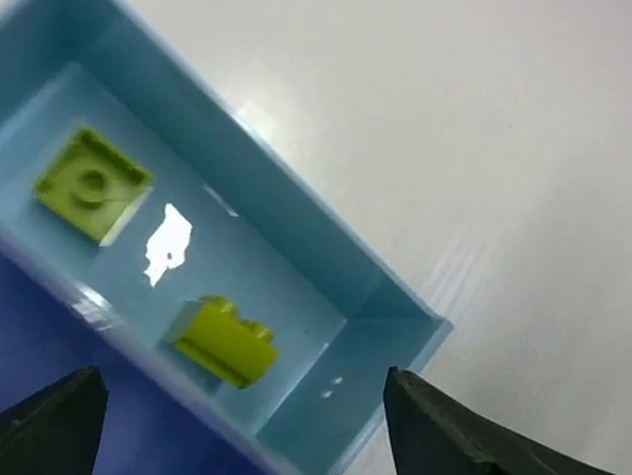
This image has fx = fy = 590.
Which way should the yellow-green lego seen at 93,185 slide to get closer to the centre of the photo, left or right?
a. left
b. right
Answer:
b. right
Which way does the yellow-green lego seen at 93,185 travel if it's shoved outward, away from the photo's middle, left or right?
a. left
b. right
Answer:
a. left
